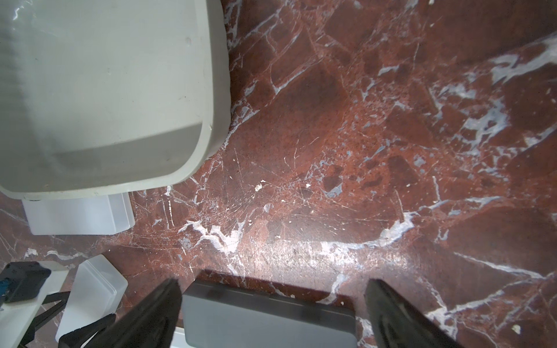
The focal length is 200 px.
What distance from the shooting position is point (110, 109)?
0.810 ft

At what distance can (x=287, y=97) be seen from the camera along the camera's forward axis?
184 mm

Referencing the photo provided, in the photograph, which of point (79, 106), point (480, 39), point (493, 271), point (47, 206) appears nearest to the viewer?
point (480, 39)

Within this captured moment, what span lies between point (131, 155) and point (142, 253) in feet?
0.429

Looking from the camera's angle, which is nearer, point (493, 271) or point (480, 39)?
point (480, 39)

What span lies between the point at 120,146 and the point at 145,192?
2.51 inches

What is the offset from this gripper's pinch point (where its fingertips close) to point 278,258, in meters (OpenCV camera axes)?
(0.006, 0.036, 0.119)

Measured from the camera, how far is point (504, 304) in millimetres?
160

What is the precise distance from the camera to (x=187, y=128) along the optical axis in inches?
8.62

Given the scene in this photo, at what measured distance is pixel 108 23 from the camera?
22.6cm

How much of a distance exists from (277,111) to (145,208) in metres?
0.214

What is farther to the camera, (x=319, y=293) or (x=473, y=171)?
(x=319, y=293)

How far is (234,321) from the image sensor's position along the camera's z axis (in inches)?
8.35

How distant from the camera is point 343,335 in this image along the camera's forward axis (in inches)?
7.08

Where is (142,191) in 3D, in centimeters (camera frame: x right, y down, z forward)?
(-17.1, 2.1, 25.7)

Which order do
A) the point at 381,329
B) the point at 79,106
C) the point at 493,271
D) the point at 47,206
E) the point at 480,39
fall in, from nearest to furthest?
the point at 381,329
the point at 480,39
the point at 493,271
the point at 79,106
the point at 47,206

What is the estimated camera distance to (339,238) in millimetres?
191

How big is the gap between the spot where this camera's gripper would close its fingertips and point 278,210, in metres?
0.111

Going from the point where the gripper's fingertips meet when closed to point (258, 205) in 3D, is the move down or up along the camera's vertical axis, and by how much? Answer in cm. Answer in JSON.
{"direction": "up", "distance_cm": 1.9}

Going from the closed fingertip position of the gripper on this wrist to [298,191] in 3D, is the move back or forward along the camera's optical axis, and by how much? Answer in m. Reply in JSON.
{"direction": "forward", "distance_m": 0.101}

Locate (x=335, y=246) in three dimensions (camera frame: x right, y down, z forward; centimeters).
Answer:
(6.2, 6.6, 19.3)

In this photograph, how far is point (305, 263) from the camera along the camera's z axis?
20.6 cm

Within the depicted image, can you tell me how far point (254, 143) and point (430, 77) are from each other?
154mm

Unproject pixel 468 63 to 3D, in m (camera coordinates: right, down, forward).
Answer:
(0.143, -0.075, 0.142)

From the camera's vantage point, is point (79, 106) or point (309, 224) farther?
point (79, 106)

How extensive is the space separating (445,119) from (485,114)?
0.024 meters

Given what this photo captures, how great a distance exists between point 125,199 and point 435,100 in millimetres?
349
